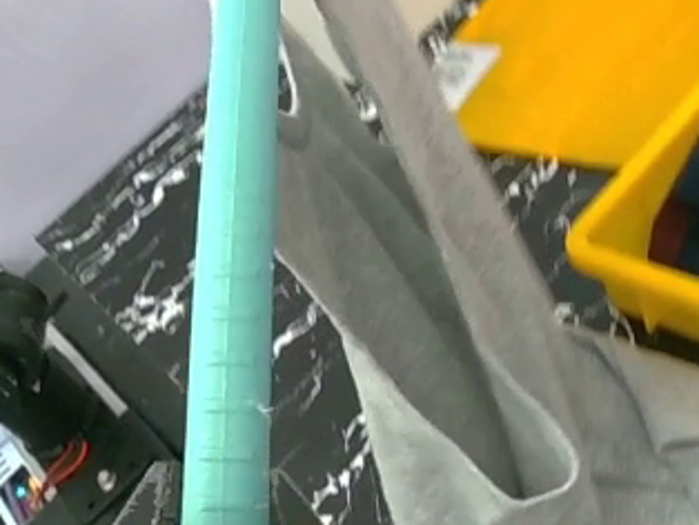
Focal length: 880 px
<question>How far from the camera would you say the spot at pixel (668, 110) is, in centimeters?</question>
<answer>63.8 centimeters.</answer>
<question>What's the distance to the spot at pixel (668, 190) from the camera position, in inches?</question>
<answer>21.2 inches.</answer>
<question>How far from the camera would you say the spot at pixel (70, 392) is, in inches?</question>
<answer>24.6 inches.</answer>
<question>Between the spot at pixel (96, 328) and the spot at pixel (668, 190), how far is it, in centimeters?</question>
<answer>46.2 centimeters.</answer>
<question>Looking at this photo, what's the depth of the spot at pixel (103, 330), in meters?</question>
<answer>0.735 meters.</answer>
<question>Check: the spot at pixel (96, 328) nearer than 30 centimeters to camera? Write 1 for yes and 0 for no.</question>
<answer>0</answer>
